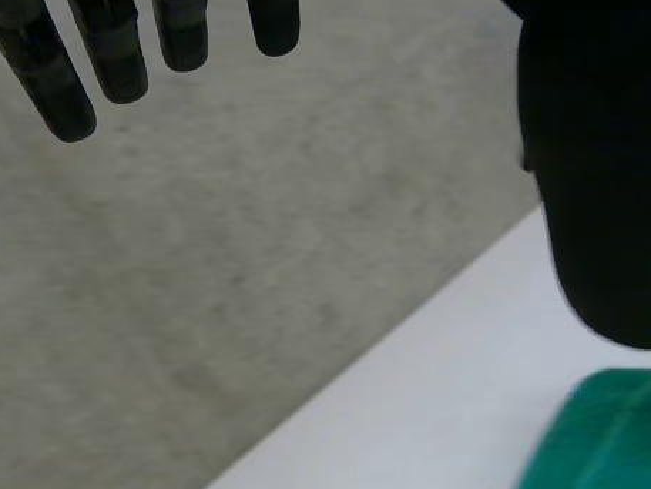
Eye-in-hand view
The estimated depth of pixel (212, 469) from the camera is 24 in.
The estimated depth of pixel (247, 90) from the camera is 27 in.
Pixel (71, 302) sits 22 in from the camera.
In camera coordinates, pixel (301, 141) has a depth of 28 in.
